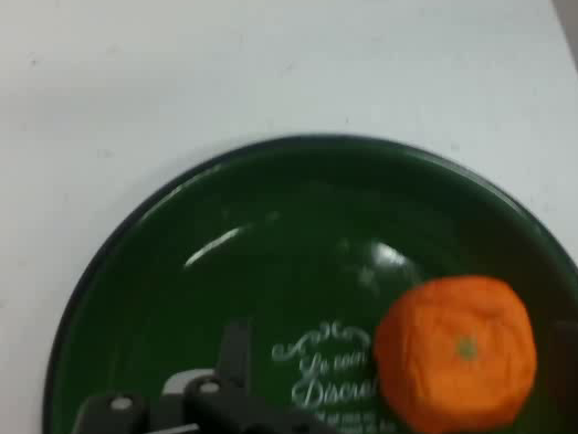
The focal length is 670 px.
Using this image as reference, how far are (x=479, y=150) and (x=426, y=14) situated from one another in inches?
3.12

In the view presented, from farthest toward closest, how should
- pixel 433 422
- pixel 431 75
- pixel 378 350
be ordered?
pixel 431 75, pixel 378 350, pixel 433 422

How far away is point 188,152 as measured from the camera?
32.4cm

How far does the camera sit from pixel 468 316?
0.247 meters

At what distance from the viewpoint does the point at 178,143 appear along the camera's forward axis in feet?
1.068

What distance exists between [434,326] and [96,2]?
0.241 meters

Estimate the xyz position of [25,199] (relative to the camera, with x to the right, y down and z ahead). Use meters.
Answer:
(-0.124, -0.008, 0.316)

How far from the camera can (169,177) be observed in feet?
1.050

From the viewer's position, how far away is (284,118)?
0.329 metres

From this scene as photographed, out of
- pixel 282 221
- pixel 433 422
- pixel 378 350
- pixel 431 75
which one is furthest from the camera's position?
pixel 431 75

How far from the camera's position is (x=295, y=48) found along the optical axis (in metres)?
0.342

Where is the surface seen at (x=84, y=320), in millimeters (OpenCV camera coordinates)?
(-82, 42, 268)

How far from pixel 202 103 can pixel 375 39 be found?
94 millimetres

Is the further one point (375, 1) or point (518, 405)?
point (375, 1)

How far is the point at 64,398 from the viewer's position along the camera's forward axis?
0.849 feet

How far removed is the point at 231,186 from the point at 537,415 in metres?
0.157

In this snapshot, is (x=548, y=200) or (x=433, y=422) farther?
(x=548, y=200)

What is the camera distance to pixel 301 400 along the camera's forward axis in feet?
0.931

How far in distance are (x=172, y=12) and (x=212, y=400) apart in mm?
272

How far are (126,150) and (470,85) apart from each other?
172mm

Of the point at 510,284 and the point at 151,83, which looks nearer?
the point at 510,284

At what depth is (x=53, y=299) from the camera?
30.1cm

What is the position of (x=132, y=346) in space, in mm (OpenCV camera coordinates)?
(-66, 54, 280)
